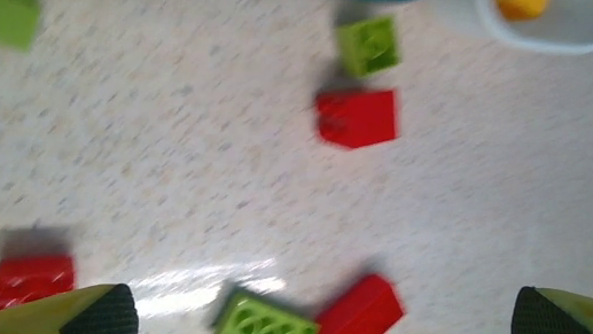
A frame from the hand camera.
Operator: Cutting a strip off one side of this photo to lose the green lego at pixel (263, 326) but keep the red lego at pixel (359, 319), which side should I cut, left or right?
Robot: Left.
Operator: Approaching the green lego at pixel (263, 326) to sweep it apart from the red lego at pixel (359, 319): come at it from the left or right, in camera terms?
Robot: Right.
